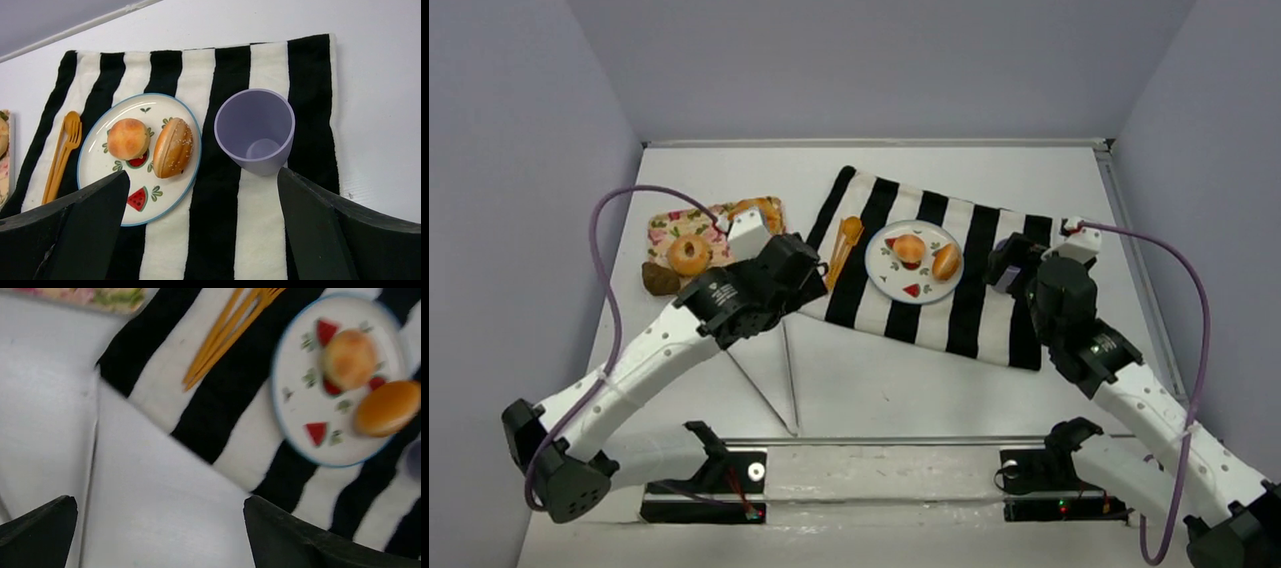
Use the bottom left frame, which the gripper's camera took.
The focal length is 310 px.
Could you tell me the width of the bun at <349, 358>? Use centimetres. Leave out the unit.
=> 6.5
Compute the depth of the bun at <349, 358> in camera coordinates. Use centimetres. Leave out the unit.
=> 34.1
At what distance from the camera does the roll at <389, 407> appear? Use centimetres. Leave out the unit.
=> 35.5
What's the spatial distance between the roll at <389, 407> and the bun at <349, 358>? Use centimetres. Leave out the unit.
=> 7.6
